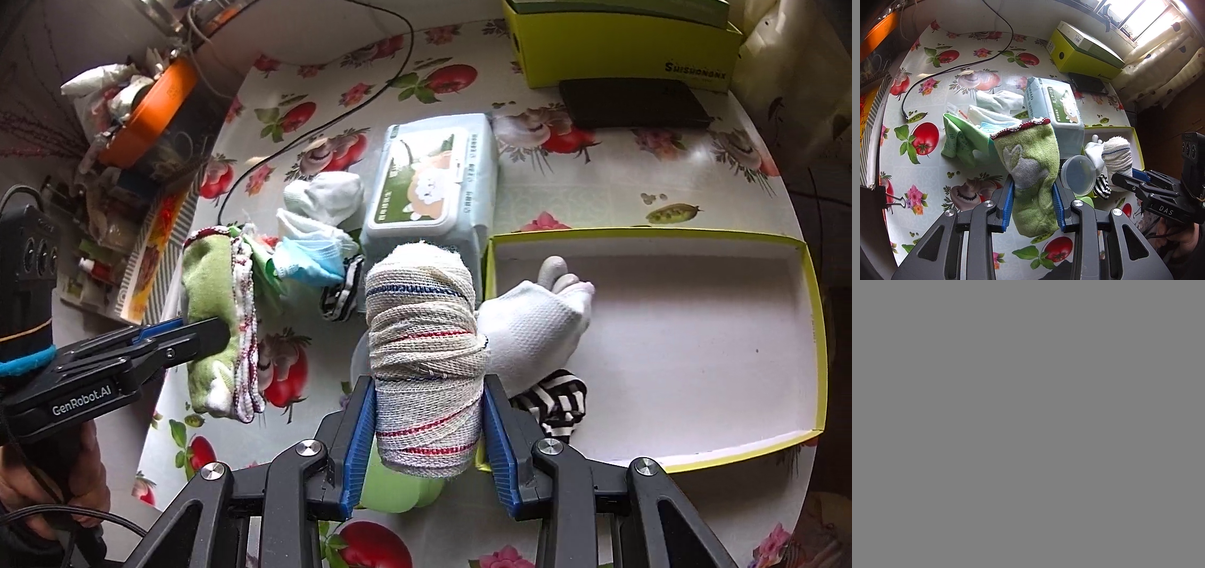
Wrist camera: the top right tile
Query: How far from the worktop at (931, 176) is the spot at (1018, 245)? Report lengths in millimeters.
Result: 205 mm.
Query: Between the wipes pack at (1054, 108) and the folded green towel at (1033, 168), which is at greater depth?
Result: The wipes pack.
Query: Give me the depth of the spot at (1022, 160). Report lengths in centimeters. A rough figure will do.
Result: 10 cm.
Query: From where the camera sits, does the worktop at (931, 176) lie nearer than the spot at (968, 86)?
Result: Yep.
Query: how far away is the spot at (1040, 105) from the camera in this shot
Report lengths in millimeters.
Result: 232 mm.
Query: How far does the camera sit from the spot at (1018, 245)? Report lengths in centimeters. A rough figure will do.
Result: 19 cm.
